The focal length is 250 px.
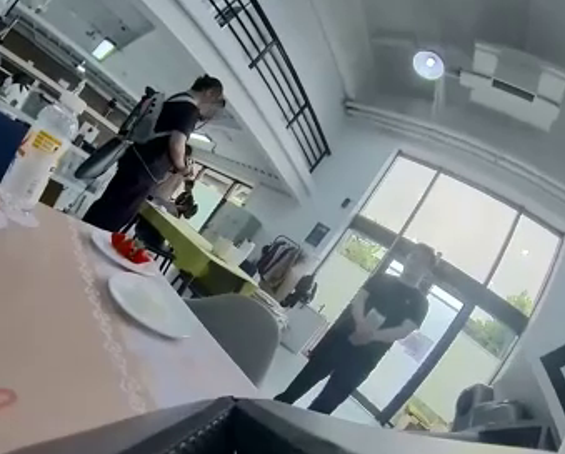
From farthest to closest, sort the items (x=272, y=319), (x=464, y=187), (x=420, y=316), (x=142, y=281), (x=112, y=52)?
(x=464, y=187), (x=112, y=52), (x=420, y=316), (x=272, y=319), (x=142, y=281)

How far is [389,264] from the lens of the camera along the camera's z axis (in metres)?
4.37

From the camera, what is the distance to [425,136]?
4.53 metres

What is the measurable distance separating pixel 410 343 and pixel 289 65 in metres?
4.78

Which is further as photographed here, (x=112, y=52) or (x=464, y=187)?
(x=464, y=187)

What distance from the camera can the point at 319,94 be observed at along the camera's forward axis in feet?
15.10

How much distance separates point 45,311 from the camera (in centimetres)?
16.0

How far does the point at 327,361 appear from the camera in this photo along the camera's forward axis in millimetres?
1506

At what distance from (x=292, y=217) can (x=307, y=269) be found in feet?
3.75

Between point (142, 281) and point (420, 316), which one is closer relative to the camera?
point (142, 281)

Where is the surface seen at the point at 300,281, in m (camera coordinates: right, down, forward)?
(0.325, 0.910, 4.259)

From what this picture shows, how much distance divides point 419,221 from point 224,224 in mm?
3765

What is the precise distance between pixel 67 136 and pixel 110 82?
2.95 metres

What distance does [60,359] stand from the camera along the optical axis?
5.15 inches

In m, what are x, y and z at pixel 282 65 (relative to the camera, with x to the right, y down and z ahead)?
(0.070, -2.495, 3.749)

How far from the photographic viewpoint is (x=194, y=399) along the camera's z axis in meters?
0.20

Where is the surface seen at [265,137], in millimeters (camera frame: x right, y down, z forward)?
(-232, -1389, 3933)

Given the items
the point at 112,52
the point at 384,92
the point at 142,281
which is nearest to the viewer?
the point at 142,281

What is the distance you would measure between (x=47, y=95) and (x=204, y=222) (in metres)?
3.81

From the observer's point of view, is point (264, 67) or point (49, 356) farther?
point (264, 67)

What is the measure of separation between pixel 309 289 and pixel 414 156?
330.1 cm

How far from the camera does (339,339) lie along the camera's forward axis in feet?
5.03

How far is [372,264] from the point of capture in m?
4.43
